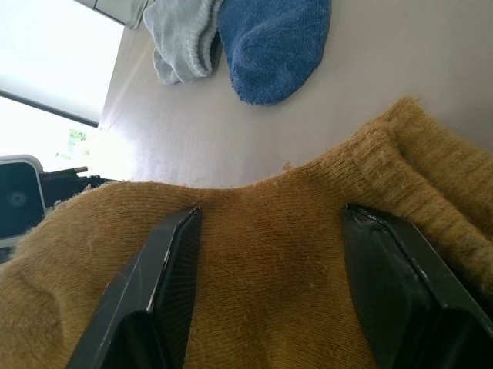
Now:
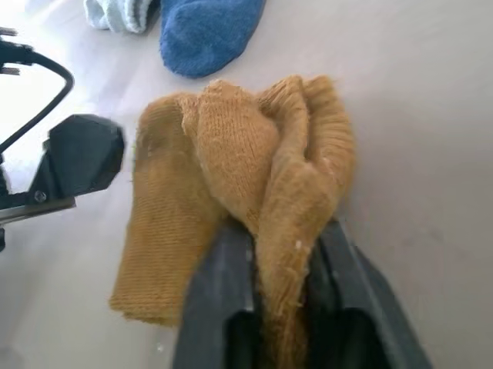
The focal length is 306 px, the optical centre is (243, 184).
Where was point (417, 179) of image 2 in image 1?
out of view
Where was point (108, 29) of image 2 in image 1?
[179, 81]
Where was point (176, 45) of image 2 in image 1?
[247, 76]
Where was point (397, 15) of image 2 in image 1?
out of view
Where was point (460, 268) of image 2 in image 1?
out of view
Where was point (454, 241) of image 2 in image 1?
out of view
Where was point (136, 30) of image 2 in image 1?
[204, 74]
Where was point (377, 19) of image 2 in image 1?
out of view
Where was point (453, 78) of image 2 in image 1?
out of view
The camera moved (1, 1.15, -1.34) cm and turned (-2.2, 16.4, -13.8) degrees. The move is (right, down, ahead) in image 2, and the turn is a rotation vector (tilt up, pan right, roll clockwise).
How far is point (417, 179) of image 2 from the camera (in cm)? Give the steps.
Match in image 1: out of view, so can't triangulate
Estimated depth ≈ 9.2 cm
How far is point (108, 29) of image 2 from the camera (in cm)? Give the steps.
Match in image 1: (179, 81)
Lens distortion: small
With the camera's turn undone = (179, 81) rotated by (2.2, -16.4, 13.8) degrees = (111, 32)
Shift in x = 111 − 108 = 3 px, too small to triangulate
Estimated depth ≈ 29.3 cm
